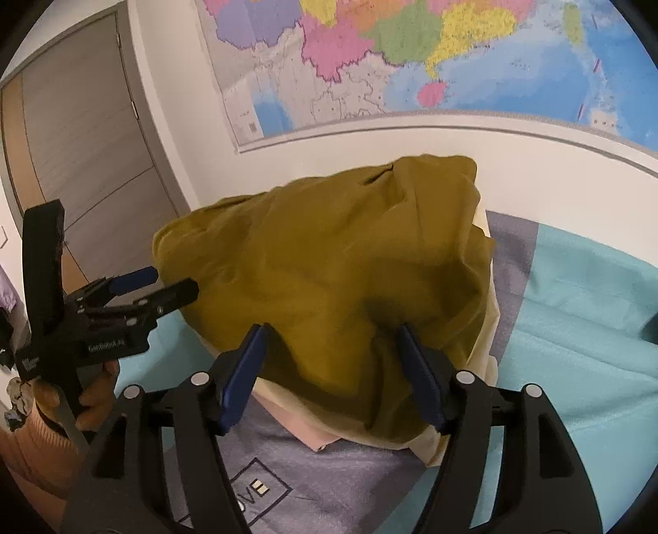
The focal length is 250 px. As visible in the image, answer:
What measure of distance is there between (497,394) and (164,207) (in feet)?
4.328

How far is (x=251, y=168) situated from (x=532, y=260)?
1.938ft

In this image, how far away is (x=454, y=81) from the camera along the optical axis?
0.602 ft

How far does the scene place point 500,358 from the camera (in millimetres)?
148

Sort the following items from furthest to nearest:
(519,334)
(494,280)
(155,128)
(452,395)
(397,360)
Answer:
(155,128), (494,280), (519,334), (397,360), (452,395)

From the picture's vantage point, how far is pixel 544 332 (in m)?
0.147

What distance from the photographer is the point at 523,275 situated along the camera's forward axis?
0.633 feet

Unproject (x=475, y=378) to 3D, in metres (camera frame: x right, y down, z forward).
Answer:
(0.048, 0.036, 0.068)

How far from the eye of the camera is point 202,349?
8.98 inches

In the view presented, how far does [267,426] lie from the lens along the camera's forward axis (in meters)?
0.155

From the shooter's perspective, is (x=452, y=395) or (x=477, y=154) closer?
(x=452, y=395)

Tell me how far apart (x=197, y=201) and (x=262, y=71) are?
2.885 ft

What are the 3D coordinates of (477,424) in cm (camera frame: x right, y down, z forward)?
(3.9, 4.1, 4.9)

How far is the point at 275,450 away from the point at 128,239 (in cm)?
119.1

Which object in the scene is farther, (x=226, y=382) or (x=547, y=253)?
(x=547, y=253)

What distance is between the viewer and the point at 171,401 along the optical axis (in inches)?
2.42

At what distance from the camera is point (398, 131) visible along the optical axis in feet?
0.898
